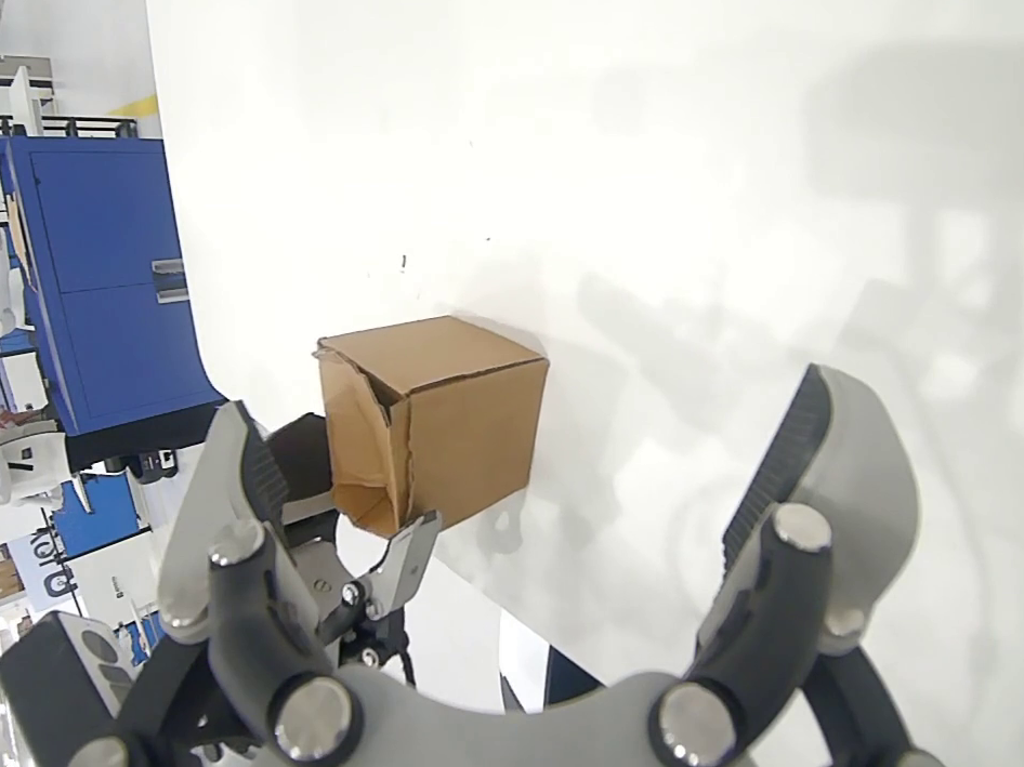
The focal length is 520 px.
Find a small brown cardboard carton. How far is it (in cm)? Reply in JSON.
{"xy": [432, 408], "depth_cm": 21.5}
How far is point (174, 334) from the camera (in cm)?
121.2
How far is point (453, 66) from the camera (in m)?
0.256
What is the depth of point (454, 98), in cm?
26.0
